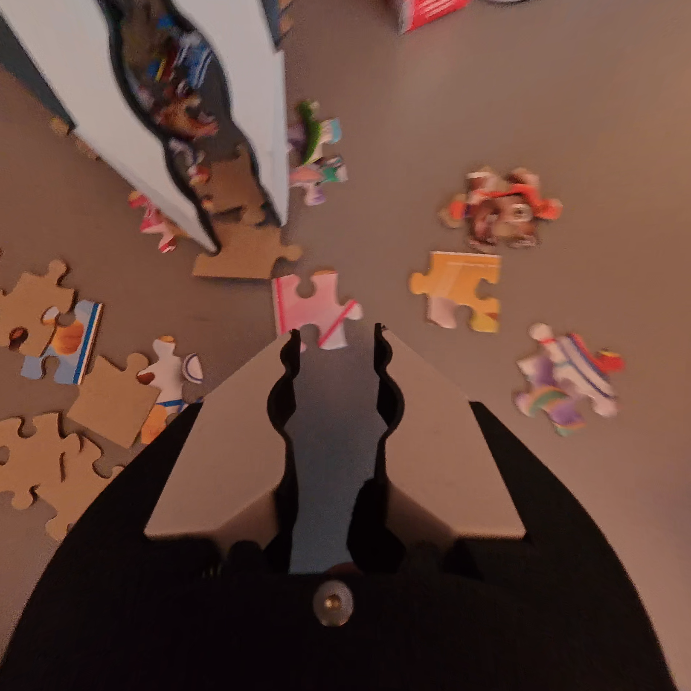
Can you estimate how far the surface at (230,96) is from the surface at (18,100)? approximately 17.6 cm
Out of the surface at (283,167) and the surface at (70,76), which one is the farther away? the surface at (283,167)
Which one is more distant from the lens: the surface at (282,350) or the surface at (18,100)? the surface at (18,100)
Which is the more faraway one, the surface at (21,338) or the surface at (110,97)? the surface at (21,338)
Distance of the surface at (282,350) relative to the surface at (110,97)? approximately 10.2 cm
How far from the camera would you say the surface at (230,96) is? approximately 12.9 cm
